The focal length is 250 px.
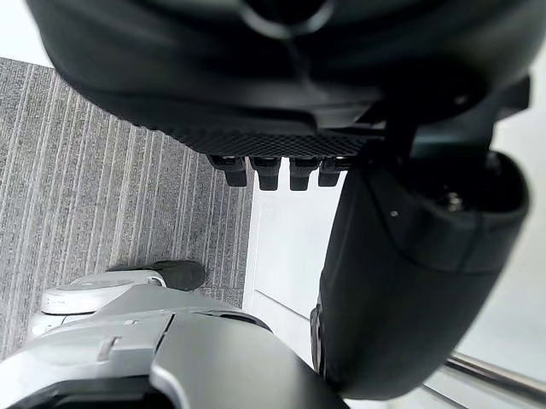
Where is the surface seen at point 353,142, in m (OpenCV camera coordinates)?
(0.018, -0.019, 0.066)

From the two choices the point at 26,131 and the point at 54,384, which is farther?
the point at 26,131

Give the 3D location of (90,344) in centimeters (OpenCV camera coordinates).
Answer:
(-6.0, 3.9, 7.8)

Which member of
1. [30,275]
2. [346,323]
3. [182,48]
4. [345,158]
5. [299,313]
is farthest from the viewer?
[30,275]

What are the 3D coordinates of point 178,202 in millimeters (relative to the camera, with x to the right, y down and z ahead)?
(-251, -35, 605)

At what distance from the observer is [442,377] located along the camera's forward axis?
135mm

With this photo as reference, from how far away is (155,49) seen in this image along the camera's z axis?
4.4 cm

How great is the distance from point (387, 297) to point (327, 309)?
22 millimetres

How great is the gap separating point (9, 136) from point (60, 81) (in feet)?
0.50

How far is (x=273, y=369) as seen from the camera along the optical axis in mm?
75

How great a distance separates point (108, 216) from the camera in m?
0.56

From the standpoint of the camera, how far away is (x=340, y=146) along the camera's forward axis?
7.0 cm

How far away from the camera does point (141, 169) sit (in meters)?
0.58

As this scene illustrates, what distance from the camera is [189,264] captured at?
1.927ft

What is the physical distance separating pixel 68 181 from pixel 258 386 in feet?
2.16

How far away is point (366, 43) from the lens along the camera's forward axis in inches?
1.67

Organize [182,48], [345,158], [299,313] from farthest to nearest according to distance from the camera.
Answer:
[299,313], [345,158], [182,48]

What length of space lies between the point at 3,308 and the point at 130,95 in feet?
2.30

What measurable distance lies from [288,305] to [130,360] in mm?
310

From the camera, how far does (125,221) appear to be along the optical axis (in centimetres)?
56.5

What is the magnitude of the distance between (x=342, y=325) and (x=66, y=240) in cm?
65.5

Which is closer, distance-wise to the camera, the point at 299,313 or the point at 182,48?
the point at 182,48

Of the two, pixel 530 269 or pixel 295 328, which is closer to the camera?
pixel 530 269
